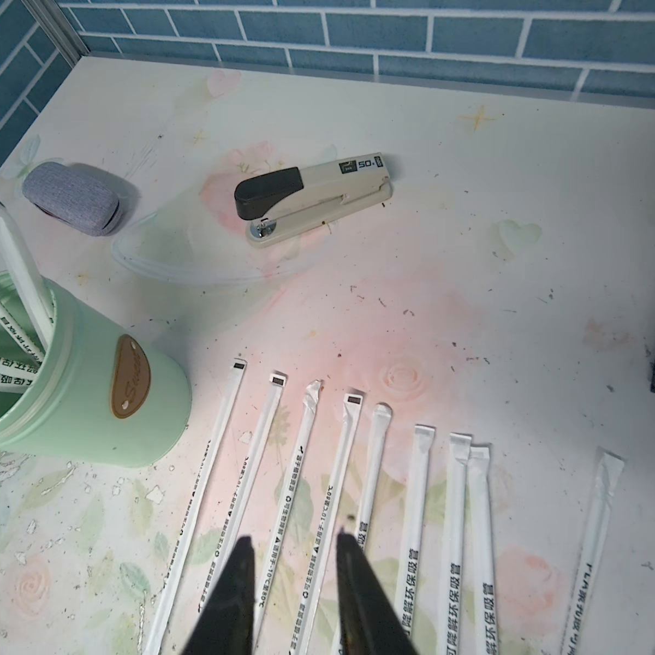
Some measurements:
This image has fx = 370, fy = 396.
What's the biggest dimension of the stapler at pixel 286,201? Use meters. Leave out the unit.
0.145
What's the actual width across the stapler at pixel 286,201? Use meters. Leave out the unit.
0.056
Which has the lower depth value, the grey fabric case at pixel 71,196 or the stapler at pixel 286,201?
stapler
